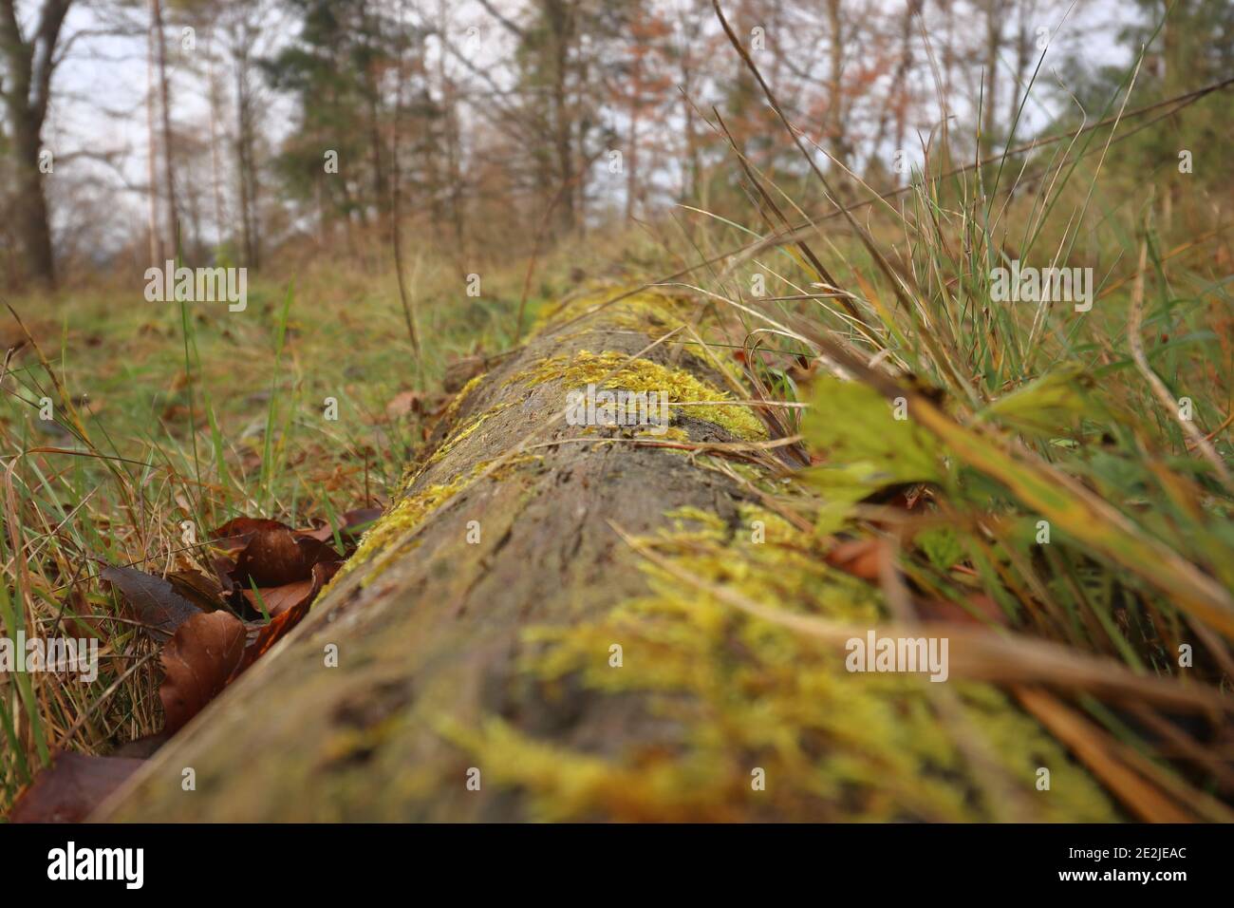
<question>Can you tell how far the fallen log is from the camera (centimeters)? Answer in JSON.</question>
<answer>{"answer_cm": 20.2}</answer>
<question>how much deeper in the frame is point (137, 652) than the fallen leaf on ground seen at (70, 787)
Measure in centimeters. Answer in JSON.</question>
<answer>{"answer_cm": 10.2}</answer>
<question>Estimate the distance between the camera and point (524, 731). Measure in centimeters. Answer in JSON.</question>
<answer>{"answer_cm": 18.1}</answer>
<question>Under 10 centimeters from the camera, point (1150, 721)? Answer in JSON.</question>
<answer>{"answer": false}</answer>
<question>How far away from the viewer does point (71, 659) sit (centimeters)? Answer in JSON.</question>
<answer>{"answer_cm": 35.9}</answer>
